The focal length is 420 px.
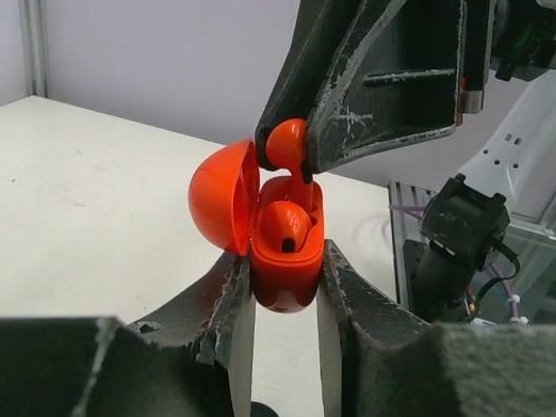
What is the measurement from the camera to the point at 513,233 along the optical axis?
2.395 ft

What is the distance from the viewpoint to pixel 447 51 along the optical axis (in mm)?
153

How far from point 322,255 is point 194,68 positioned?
0.718 meters

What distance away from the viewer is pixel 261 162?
0.132 m

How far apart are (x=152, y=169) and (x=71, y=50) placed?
13.49 inches

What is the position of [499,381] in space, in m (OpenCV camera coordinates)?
(0.016, 0.013, 0.031)

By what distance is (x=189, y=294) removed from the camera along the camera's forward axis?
94 mm

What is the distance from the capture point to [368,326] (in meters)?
0.073

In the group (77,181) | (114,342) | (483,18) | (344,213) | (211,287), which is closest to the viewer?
(114,342)

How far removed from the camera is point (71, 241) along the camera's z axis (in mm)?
475

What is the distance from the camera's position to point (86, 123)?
742 millimetres

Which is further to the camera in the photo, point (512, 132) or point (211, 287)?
point (512, 132)

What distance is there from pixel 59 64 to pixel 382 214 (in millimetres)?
676

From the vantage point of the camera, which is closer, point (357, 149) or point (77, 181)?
point (357, 149)

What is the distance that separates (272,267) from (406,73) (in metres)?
0.087

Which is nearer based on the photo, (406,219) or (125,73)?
(406,219)

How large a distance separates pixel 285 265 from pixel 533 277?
72.3 centimetres

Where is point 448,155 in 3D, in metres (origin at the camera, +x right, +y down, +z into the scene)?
(0.314, -0.098, 0.756)

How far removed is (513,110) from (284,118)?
41.2cm

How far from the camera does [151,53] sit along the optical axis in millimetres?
764

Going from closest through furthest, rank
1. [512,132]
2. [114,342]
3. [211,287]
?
1. [114,342]
2. [211,287]
3. [512,132]

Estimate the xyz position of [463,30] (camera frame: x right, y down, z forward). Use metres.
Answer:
(0.071, -0.068, 0.154)

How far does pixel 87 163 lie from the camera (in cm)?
62.6
